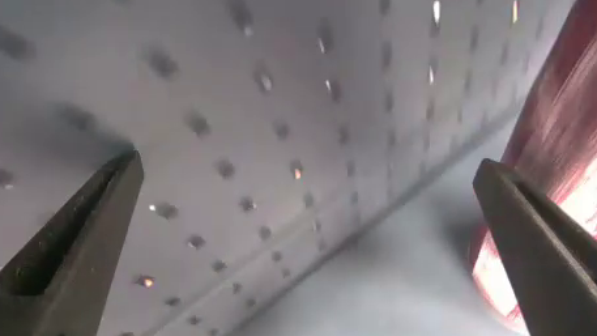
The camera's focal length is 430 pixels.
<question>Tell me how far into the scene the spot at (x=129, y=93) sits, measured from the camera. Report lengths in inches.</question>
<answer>about 4.3 in</answer>
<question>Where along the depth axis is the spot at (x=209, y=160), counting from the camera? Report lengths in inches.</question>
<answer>about 5.5 in</answer>
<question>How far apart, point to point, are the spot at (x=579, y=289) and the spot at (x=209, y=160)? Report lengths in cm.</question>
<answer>about 10.4 cm</answer>
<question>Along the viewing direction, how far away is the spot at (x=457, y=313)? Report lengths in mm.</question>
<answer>about 215 mm</answer>
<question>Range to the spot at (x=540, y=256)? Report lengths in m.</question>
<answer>about 0.098 m</answer>
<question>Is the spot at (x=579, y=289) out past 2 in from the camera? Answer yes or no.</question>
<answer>yes</answer>
